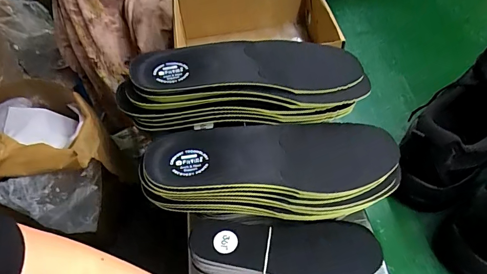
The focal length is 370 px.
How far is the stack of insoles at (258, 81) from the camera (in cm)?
48.3
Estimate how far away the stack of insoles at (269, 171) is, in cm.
43.1
